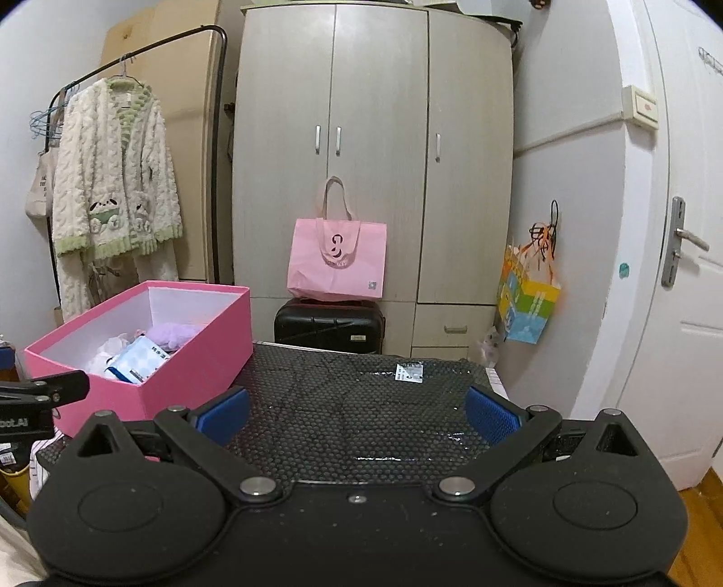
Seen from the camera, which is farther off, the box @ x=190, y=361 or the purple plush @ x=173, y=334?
purple plush
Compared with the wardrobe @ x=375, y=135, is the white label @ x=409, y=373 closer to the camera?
Yes
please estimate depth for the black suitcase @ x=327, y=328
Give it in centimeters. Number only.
106.1
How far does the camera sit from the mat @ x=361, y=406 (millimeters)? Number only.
417
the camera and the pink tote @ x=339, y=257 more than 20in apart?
Yes
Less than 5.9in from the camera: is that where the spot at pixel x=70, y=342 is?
No
